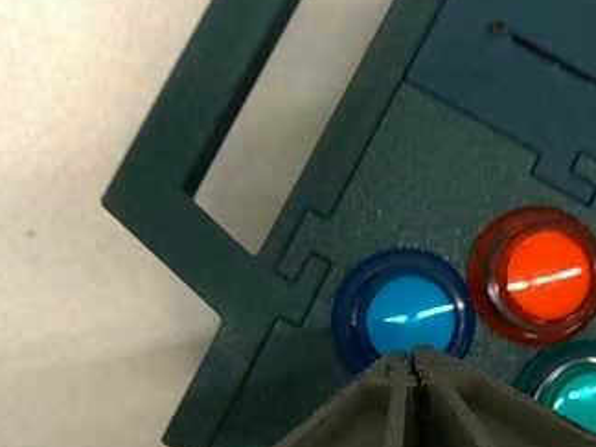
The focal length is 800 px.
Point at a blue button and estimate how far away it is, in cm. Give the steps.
Pixel: (409, 315)
Edge pixels: (331, 317), (468, 296)
Size in pixels = sqrt((468 - 331)**2 + (317 - 296)**2) = 139 px
Actual size ~ 3.1 cm
Distance from the camera = focal length * actual size / size in pixels = 800 * 3.1 / 139 = 17.8 cm
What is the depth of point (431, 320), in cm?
17.7
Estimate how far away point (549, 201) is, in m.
0.189
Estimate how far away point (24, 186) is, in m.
0.258
